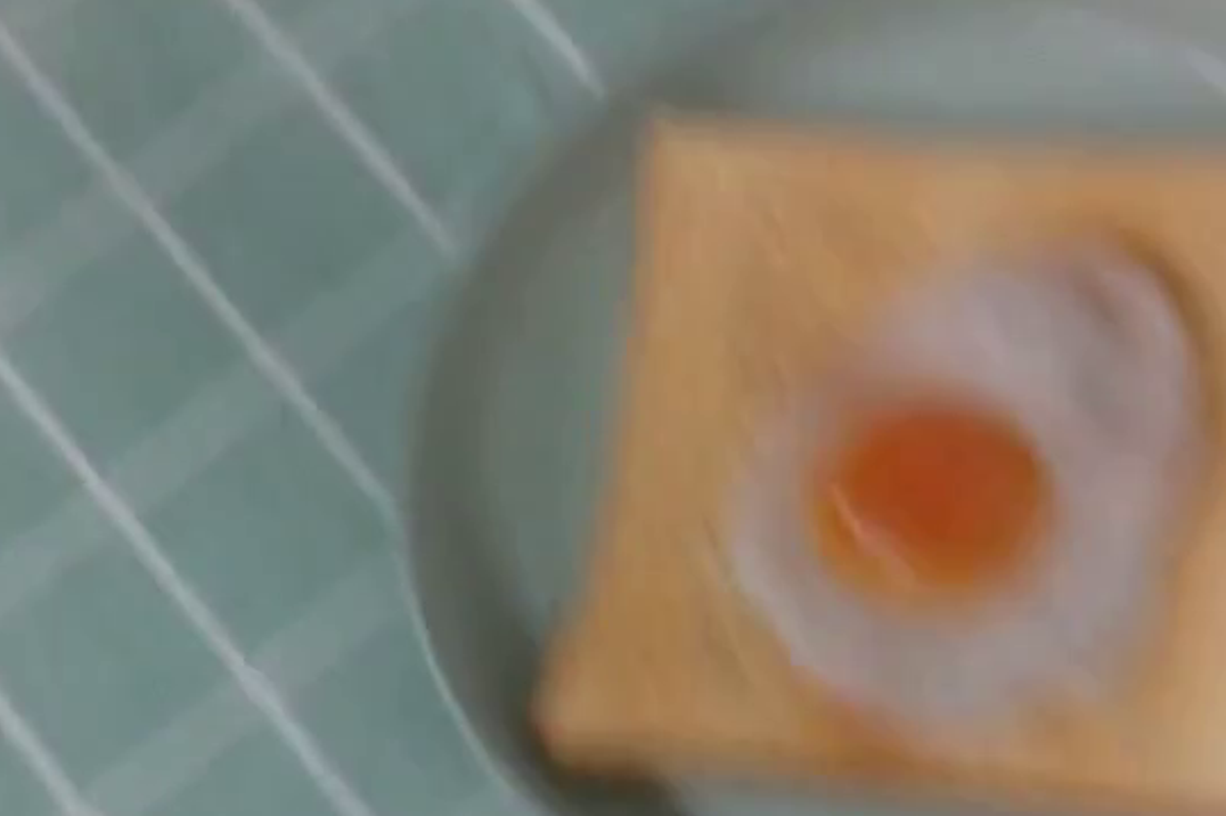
Input: Would a computed width ratio of the mint-green plate at (1001,28) over the fried egg at (969,472) above one be a mistake?
Output: No
Input: If you stood in front of the camera facing into its lens, which hand would be on the side of the fried egg at (969,472): right or left?
Output: Left
Input: Would the claim that the fried egg at (969,472) is larger than the mint-green plate at (1001,28) be incorrect for the real objects?
Output: Yes
